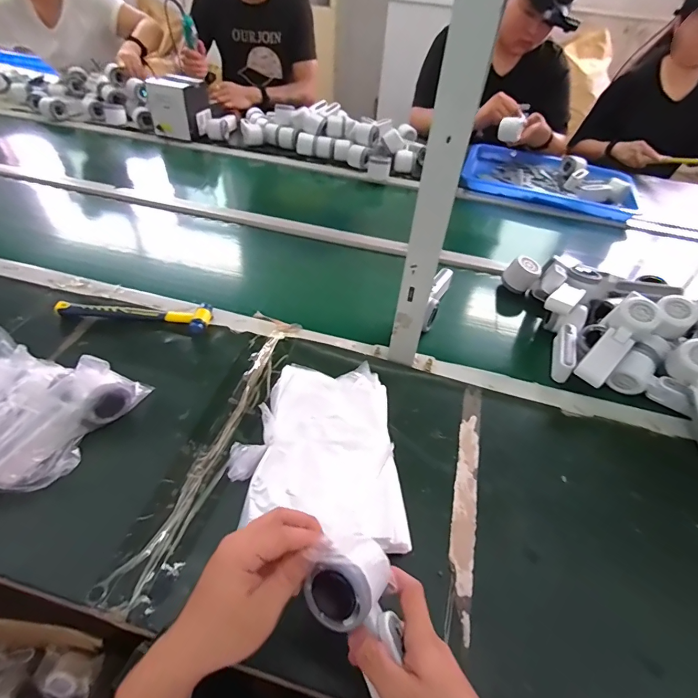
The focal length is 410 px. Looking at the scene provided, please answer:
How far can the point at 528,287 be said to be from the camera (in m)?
0.805

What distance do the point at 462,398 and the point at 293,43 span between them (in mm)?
1515

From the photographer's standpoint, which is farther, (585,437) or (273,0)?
(273,0)

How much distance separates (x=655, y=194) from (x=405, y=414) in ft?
4.786

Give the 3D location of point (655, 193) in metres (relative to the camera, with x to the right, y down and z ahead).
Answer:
(1.066, -0.539, 1.437)

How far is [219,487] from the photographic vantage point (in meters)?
0.484

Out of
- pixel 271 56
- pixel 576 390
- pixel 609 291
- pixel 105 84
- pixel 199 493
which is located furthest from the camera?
pixel 271 56

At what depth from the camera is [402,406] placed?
57.6cm

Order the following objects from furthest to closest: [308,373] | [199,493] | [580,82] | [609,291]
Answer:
[580,82] > [609,291] > [308,373] > [199,493]

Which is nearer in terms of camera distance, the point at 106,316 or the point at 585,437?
the point at 585,437

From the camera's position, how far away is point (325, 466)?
45.5 cm

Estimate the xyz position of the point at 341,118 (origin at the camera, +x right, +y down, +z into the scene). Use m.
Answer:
(-0.021, -0.685, 1.231)

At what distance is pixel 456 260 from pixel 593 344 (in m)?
0.334

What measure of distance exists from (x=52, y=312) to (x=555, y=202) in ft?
3.771

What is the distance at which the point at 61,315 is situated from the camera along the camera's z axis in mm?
669

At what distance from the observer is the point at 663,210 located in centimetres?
138.7

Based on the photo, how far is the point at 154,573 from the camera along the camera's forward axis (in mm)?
420

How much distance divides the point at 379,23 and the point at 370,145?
1.500 meters

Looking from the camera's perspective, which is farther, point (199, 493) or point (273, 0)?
point (273, 0)

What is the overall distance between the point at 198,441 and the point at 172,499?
79 millimetres

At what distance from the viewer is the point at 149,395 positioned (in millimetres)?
581

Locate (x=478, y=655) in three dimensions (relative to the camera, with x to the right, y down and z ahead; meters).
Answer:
(0.131, 0.309, 0.417)

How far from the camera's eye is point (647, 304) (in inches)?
24.98
